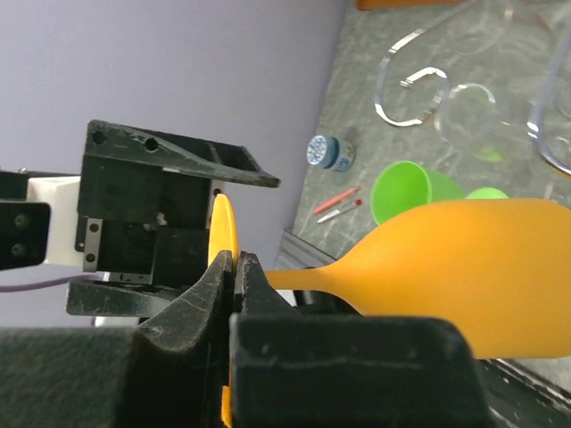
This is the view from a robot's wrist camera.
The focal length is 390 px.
Width-wise, the blue-lidded jar comes in at 6 centimetres.
The overall length of the blue-lidded jar works out to 9 centimetres.
The image puts the blue-lidded jar at a depth of 74 centimetres.
